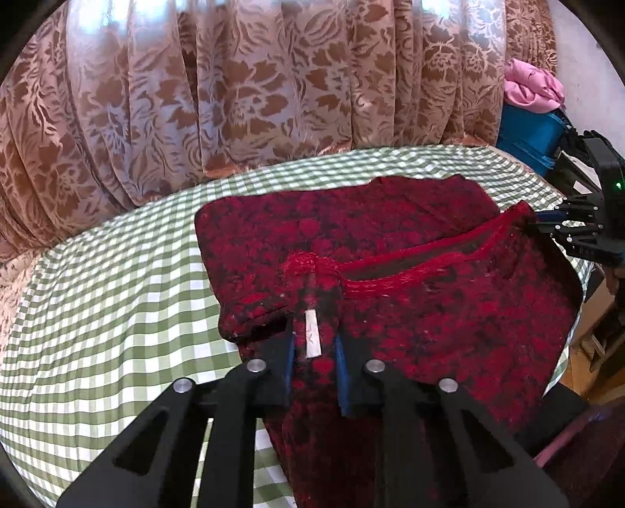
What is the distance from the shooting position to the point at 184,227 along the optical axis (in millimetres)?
325

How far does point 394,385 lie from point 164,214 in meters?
0.429

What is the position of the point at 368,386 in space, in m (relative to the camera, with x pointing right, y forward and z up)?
(0.019, 0.072, -0.042)

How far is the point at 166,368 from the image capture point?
169mm

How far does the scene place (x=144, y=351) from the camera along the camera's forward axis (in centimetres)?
17.8

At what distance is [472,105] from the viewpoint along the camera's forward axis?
21.51 inches

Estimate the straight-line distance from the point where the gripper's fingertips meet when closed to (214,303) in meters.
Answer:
0.135

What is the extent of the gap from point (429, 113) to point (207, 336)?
0.768 meters

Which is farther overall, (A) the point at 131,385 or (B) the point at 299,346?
(A) the point at 131,385

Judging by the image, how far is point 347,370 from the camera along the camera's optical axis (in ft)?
0.260

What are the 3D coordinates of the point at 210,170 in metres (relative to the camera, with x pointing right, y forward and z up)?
(-0.216, 0.453, 0.194)

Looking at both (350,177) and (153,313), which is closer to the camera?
(153,313)

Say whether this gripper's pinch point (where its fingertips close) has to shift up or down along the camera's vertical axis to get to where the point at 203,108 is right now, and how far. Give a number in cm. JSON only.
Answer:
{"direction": "up", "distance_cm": 32.1}

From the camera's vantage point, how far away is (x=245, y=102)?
38.4 centimetres

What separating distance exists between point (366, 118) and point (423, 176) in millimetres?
195

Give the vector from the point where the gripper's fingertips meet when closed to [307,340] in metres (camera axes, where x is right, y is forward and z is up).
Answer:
(-0.002, -0.027, 0.000)

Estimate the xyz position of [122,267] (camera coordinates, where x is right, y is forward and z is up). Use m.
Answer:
(-0.278, 0.271, -0.007)

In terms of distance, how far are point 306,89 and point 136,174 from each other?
40.5cm

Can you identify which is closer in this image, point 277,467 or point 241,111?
point 277,467

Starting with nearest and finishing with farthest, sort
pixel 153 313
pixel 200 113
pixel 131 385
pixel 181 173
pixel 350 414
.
pixel 350 414 < pixel 131 385 < pixel 153 313 < pixel 200 113 < pixel 181 173

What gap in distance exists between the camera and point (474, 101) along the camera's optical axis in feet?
1.734

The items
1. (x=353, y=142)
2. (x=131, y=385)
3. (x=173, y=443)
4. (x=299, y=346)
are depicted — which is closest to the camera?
(x=173, y=443)

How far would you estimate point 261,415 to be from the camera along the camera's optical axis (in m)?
0.066

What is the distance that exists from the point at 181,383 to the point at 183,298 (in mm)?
186

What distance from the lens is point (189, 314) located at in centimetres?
21.4

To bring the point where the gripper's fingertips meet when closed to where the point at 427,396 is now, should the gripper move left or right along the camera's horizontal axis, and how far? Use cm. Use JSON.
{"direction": "right", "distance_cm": 3.8}

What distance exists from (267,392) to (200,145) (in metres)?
0.481
